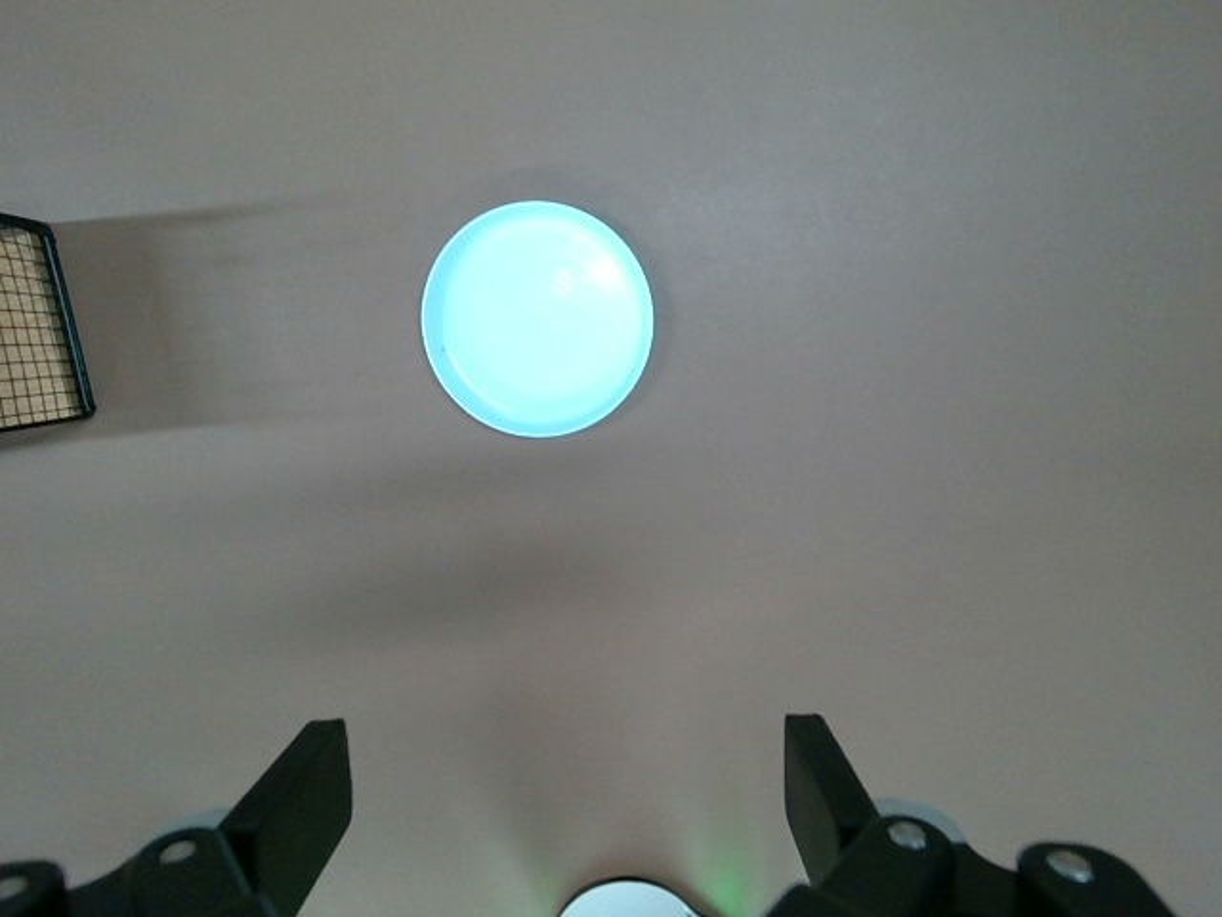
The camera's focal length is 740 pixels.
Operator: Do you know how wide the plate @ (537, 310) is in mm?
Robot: ~185 millimeters
